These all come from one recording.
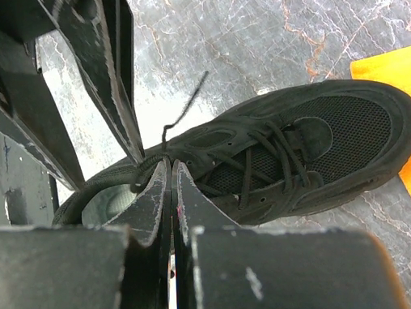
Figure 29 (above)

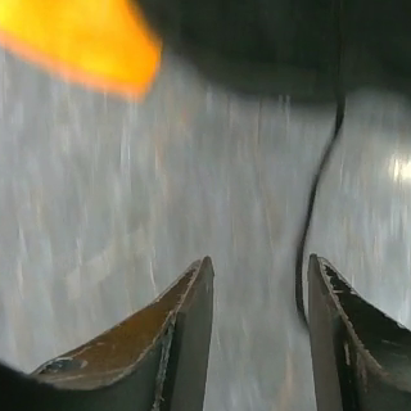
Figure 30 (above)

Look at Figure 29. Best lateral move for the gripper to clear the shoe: left.
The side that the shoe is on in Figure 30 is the right.
